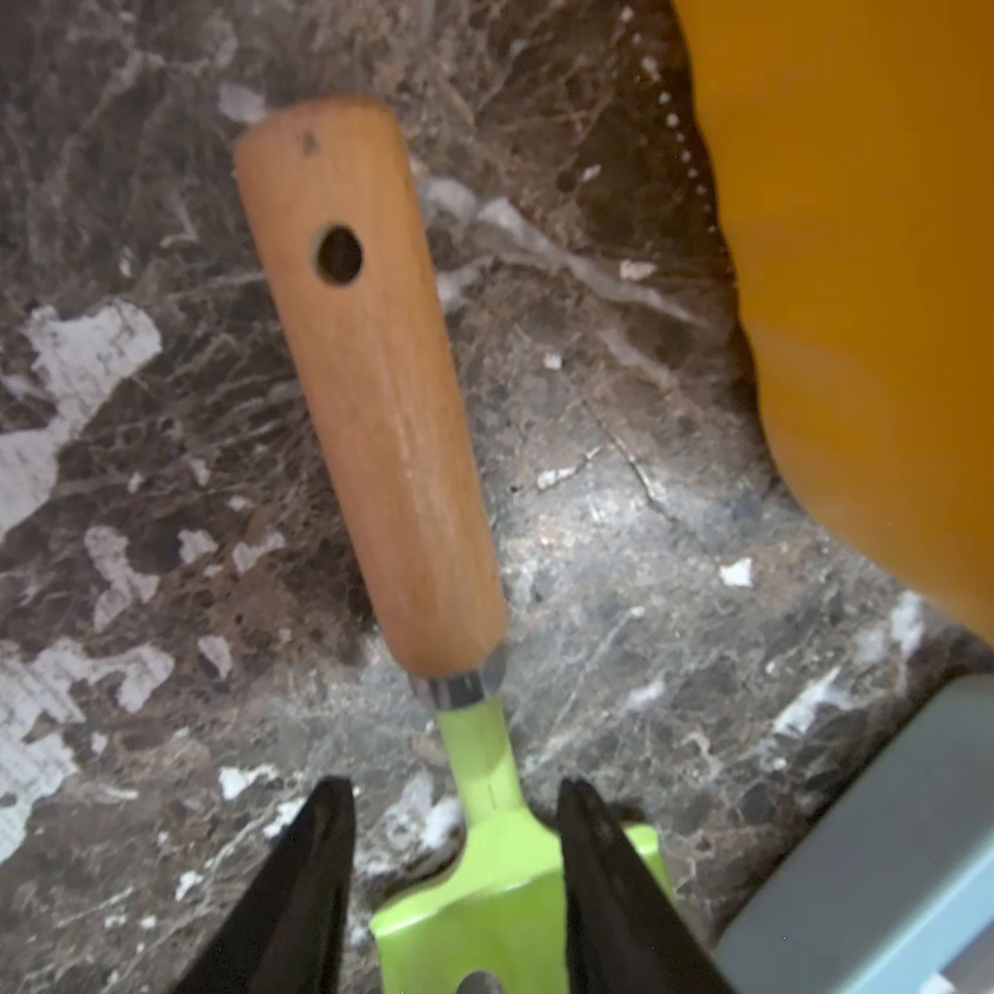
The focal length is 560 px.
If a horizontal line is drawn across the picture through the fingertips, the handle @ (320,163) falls above it.
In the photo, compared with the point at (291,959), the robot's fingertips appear higher.
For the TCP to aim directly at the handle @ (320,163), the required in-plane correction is 0.6 inches left and 3.6 inches up.
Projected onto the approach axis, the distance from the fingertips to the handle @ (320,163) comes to 0.6 inches.
